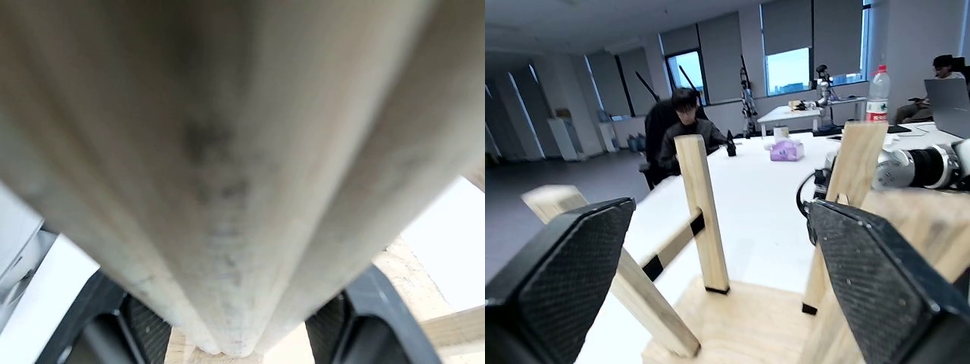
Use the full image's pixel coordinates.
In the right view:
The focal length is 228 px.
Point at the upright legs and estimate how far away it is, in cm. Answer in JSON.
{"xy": [707, 246], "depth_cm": 31.0}
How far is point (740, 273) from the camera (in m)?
0.40
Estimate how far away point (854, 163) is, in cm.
23.2
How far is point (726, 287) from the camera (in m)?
0.33
